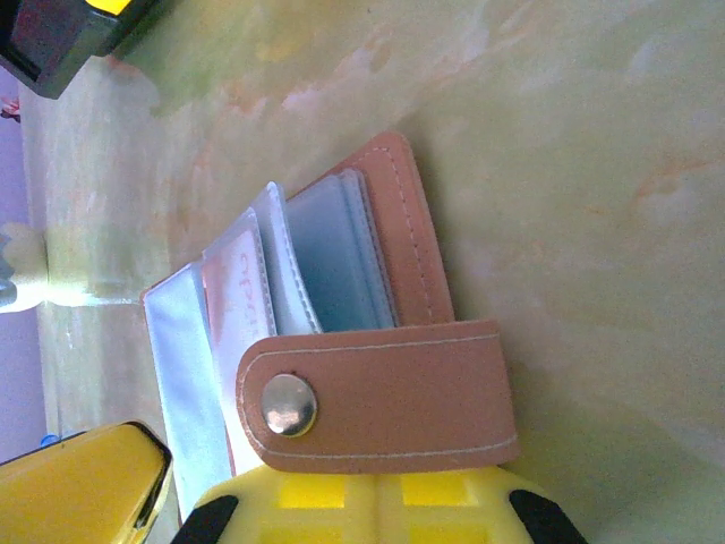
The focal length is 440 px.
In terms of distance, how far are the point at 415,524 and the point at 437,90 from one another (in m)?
0.075

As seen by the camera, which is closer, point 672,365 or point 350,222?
point 672,365

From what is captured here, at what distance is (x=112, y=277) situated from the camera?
0.860 ft

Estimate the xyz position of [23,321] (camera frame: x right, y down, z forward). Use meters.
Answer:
(-0.436, 0.062, 0.555)

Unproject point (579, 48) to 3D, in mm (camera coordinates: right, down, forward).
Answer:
(33, -34, 67)

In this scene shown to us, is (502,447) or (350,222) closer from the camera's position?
(502,447)

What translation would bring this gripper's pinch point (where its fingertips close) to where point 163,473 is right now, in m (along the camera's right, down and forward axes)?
(-0.056, 0.018, 0.025)

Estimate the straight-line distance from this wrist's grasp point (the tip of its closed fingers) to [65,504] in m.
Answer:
0.072

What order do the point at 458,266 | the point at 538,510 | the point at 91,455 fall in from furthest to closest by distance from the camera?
the point at 91,455 → the point at 458,266 → the point at 538,510

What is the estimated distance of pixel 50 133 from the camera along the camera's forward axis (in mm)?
378

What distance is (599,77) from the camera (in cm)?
6.5

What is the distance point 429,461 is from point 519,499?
1.3cm

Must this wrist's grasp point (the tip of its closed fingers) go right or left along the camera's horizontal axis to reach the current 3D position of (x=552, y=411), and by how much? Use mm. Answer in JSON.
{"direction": "right", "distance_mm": 29}

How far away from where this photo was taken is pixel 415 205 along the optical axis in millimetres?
82

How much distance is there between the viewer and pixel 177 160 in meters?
0.181

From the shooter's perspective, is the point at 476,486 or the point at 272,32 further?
the point at 272,32

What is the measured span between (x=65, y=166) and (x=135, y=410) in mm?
218

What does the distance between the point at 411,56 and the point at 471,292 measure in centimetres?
5.0

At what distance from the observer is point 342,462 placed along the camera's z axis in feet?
0.218

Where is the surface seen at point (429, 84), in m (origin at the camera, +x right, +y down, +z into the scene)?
(0.013, -0.037, 0.087)

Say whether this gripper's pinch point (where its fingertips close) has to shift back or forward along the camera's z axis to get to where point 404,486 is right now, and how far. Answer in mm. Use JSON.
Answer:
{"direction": "back", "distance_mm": 24}

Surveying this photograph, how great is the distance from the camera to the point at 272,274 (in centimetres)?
9.2

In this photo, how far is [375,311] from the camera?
0.274 feet

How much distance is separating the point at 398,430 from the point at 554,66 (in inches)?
2.42

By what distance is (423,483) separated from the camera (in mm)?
71

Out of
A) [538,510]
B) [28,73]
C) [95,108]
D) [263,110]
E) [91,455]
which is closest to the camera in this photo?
[538,510]

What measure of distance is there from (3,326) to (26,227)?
0.196 m
